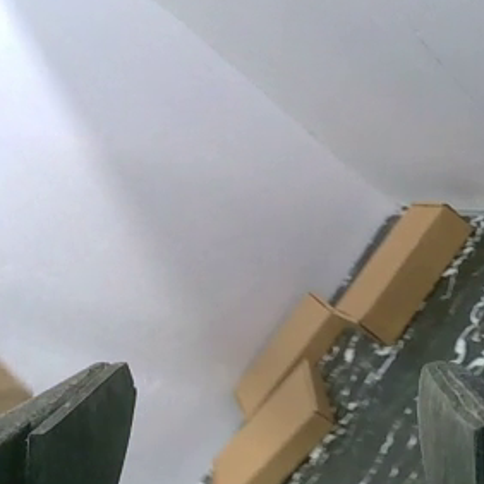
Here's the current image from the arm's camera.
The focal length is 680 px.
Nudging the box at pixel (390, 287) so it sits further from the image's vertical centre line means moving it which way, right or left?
Right
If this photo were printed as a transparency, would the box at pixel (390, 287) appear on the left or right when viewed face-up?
Right
